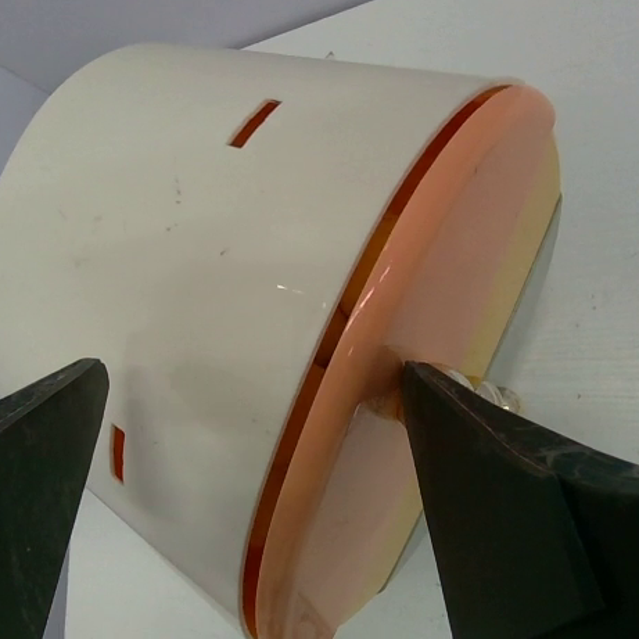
- fingertips to the pink drawer at (419, 320): 4.9 cm
- the cream drum at (155, 251) sideways correction: 3.1 cm left
- tool tip to the cream drum at (155, 251) along axis: 4.0 cm
